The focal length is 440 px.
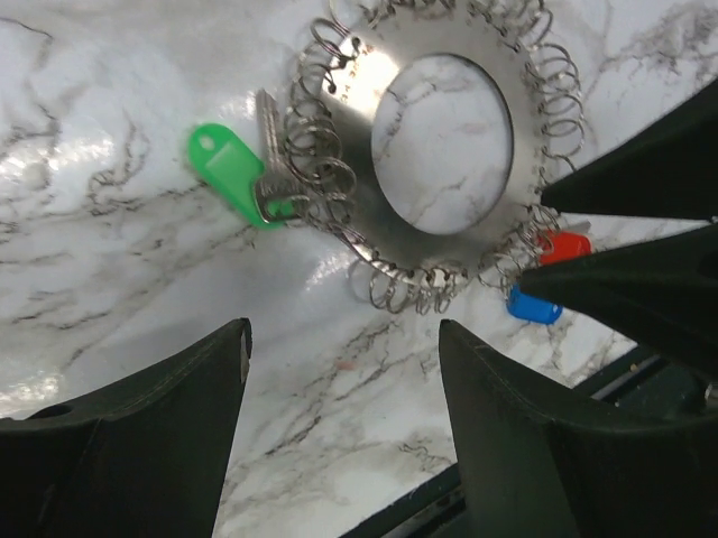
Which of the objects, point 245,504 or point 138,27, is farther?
point 245,504

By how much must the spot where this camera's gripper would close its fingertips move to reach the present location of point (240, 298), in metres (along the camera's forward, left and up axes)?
(0.038, 0.045, 0.008)

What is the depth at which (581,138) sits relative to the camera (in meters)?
0.261

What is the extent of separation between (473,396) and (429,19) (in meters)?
0.177

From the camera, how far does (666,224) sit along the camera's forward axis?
31.4 cm

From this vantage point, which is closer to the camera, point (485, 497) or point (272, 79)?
point (485, 497)

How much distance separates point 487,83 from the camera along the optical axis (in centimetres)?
22.4

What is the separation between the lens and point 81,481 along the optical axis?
6.1 cm

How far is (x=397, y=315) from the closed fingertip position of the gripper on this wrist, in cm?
7.9

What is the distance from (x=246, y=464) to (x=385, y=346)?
86mm

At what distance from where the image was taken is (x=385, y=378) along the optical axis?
0.745 ft

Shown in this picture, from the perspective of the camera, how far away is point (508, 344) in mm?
263

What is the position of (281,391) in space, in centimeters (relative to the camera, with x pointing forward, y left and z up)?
(20.3, 3.7, -5.4)

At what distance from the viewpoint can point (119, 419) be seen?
70 mm

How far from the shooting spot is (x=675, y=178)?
6.29 inches

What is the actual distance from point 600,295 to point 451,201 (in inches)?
3.63

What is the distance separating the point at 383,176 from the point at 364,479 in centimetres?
15.7

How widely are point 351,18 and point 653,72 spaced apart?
0.214m

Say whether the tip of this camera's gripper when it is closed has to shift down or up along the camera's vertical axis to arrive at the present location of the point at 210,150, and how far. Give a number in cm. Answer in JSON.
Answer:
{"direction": "up", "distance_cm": 6.6}

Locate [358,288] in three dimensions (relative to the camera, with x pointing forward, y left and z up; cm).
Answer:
(21.1, 0.2, -0.7)

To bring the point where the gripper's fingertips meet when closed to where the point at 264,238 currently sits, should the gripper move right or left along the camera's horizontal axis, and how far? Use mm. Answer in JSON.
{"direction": "left", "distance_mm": 35}

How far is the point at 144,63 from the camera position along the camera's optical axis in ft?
0.515

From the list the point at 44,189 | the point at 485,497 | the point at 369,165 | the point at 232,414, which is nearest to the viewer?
the point at 485,497

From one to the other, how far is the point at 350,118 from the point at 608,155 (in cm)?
10.6

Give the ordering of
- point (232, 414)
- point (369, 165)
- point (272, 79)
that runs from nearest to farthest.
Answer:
point (232, 414) < point (272, 79) < point (369, 165)

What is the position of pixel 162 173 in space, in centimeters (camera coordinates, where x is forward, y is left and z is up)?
(16.6, 7.6, 3.8)

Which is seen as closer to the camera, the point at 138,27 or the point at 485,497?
the point at 485,497
